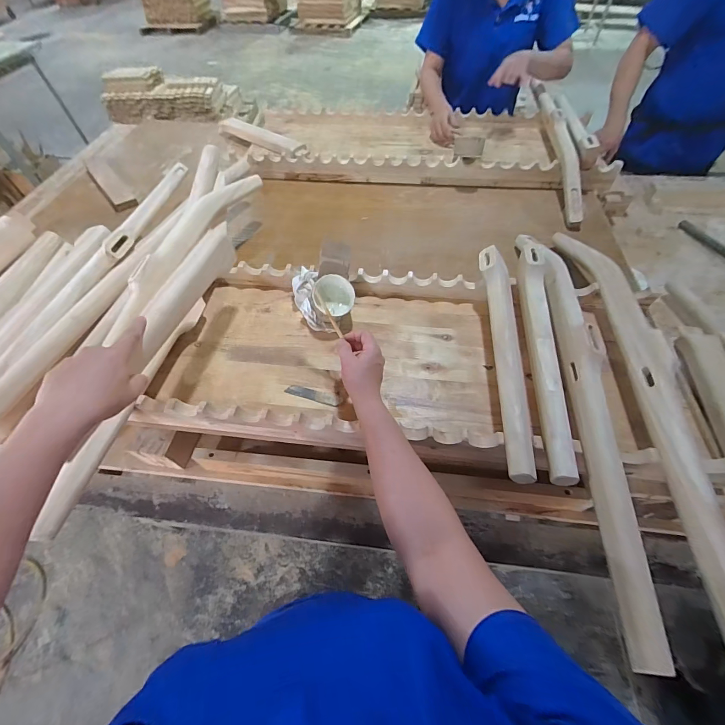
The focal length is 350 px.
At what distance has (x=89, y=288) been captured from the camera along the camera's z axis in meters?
0.607

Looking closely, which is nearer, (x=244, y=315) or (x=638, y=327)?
(x=638, y=327)

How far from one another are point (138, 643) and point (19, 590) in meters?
0.464

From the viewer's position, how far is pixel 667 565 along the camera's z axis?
595 millimetres

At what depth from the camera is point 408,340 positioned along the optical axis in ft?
2.126

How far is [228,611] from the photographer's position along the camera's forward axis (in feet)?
3.885

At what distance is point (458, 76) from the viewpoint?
115.0 cm

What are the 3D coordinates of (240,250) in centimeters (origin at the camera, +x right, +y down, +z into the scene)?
(-30.4, -27.8, 86.8)

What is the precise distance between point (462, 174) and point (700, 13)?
695 mm

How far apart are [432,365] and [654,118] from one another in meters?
1.193

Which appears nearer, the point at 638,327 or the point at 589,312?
the point at 638,327

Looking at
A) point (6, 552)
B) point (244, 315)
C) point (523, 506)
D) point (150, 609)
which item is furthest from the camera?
point (150, 609)

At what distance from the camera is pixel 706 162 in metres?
1.089

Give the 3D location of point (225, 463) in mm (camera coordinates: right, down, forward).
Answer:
(-260, 192, 660)

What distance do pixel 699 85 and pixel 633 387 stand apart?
1102mm

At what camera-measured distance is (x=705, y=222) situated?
97.3 centimetres

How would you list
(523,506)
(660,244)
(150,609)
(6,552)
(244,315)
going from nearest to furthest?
1. (6,552)
2. (523,506)
3. (244,315)
4. (660,244)
5. (150,609)

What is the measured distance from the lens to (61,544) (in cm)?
130.6

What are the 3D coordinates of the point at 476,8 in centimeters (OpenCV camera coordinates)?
(34.3, -106.3, 104.5)

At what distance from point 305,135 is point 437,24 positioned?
546 millimetres

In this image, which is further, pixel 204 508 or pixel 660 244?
pixel 660 244

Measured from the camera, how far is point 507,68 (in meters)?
0.922

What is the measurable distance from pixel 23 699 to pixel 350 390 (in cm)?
151.5
